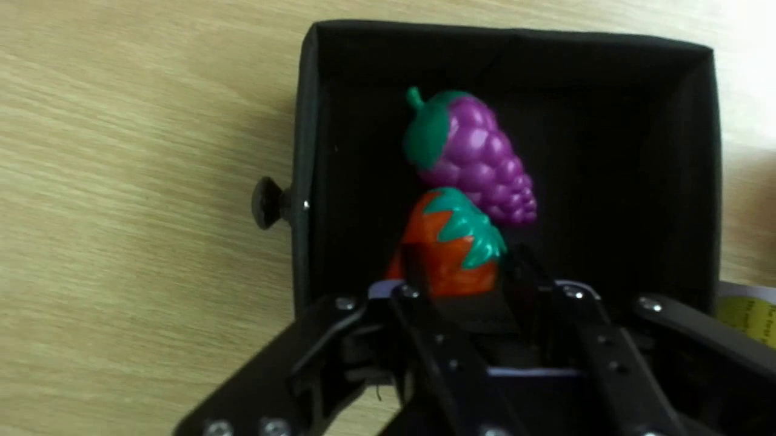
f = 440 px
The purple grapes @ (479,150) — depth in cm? 18.4
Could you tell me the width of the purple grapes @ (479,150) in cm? 4.0
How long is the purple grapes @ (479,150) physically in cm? 6.5
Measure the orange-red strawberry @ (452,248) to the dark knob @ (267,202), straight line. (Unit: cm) 8.6
